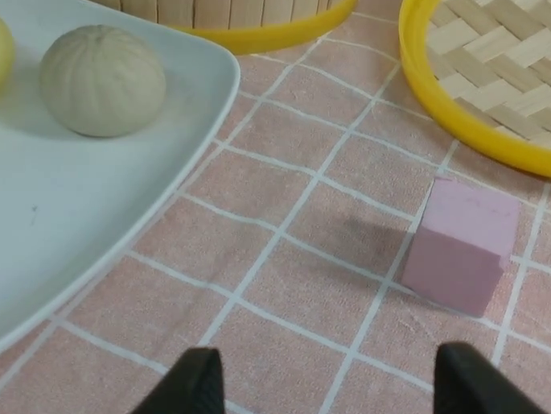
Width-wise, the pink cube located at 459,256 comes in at 35 mm.
